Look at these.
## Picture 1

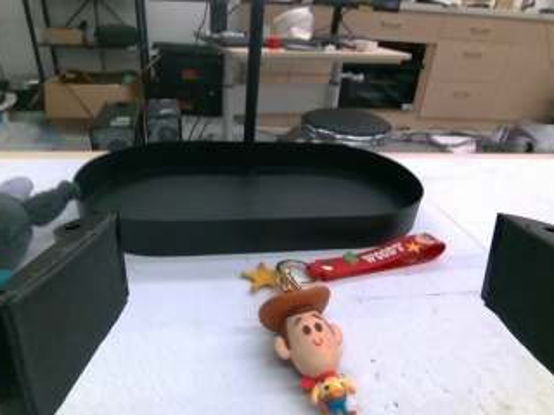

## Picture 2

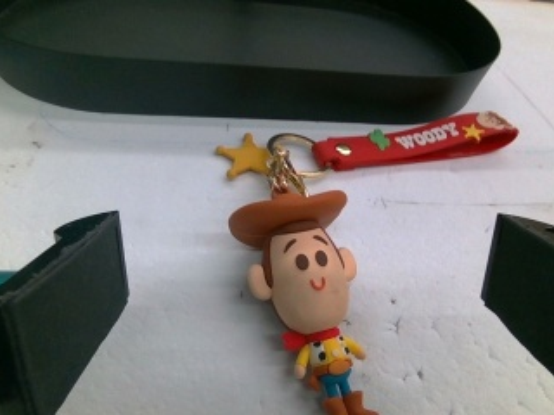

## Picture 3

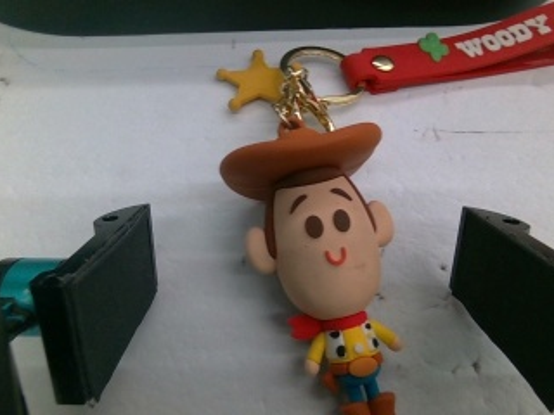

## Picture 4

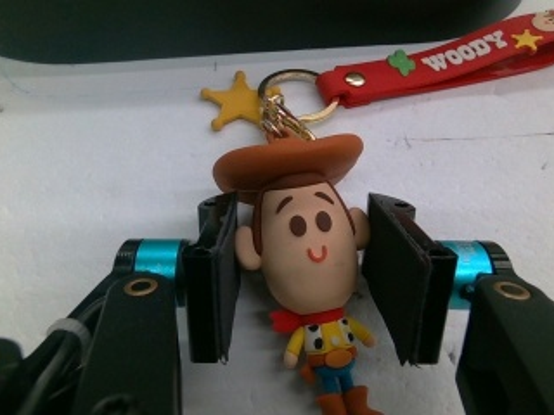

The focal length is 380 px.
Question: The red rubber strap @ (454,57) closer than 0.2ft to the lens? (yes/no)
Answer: no

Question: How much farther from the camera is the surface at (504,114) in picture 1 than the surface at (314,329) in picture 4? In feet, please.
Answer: 9ft

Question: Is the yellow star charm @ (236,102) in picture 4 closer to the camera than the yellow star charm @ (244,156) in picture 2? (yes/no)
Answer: yes

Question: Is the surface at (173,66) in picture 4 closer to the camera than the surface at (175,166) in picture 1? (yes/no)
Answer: yes

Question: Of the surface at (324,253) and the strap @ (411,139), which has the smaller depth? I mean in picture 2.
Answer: the surface at (324,253)

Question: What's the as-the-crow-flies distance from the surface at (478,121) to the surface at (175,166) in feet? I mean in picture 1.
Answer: 10ft

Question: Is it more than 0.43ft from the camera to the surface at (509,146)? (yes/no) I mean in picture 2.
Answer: yes

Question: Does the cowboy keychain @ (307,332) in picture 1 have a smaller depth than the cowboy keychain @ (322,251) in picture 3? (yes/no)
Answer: no

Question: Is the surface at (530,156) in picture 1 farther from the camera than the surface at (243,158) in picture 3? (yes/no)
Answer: yes

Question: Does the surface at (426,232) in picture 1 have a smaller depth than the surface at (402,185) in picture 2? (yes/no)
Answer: no

